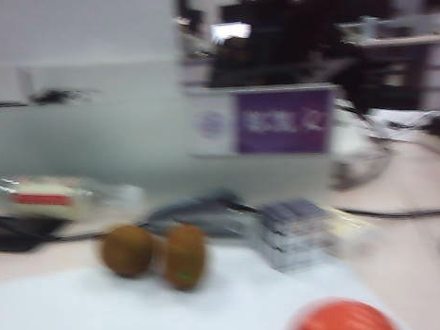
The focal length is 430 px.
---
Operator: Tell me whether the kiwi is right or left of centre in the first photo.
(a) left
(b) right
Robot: (a)
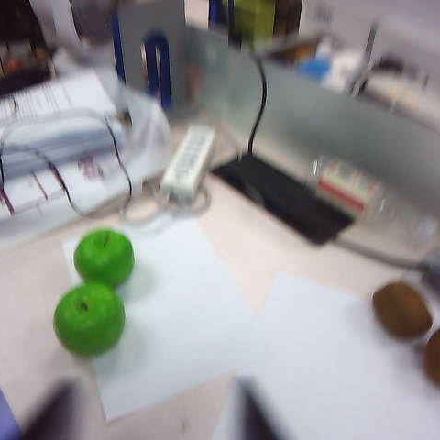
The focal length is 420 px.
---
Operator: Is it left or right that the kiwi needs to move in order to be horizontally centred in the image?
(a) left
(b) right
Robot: (a)
